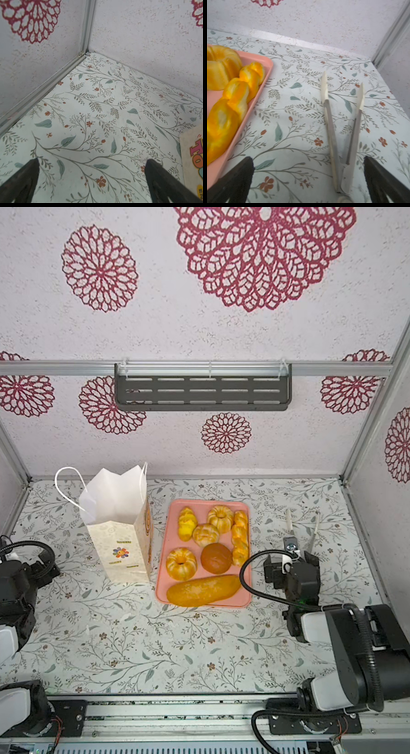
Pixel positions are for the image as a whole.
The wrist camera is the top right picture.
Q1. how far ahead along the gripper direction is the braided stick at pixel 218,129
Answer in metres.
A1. 0.053 m.

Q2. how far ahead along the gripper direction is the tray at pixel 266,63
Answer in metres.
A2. 0.245 m.

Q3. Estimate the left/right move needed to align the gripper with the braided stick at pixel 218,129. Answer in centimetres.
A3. 11.5 cm to the left.

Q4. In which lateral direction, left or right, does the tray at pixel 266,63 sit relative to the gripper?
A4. Left.

